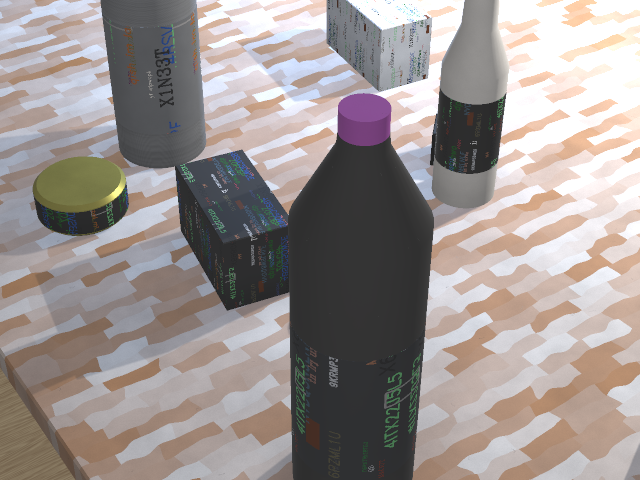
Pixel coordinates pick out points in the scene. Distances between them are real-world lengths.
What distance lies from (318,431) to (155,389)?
19.1cm

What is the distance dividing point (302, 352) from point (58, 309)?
0.323 m

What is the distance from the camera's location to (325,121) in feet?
3.930

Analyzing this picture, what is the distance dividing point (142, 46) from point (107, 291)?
0.229 metres

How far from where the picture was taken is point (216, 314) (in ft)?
3.172

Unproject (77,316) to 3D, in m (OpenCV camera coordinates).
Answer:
(-0.204, 0.064, 0.964)

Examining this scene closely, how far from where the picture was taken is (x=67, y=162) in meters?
1.078

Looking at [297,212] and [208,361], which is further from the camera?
[208,361]

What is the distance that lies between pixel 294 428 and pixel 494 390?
0.626 feet

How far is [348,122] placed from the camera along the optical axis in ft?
2.081

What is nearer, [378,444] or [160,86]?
[378,444]

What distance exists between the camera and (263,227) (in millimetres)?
940

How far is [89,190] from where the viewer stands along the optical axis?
1.044 m

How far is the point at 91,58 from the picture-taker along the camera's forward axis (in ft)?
4.255

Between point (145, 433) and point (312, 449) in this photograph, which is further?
point (145, 433)

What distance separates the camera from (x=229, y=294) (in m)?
0.959

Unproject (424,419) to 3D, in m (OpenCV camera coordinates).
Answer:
(0.080, 0.137, 0.876)

